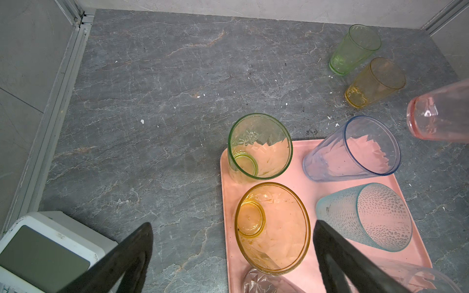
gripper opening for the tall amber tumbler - 7.7 cm
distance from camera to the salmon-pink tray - 28.4 cm
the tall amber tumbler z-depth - 36.1 cm
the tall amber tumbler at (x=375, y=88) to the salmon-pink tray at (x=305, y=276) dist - 38.3 cm
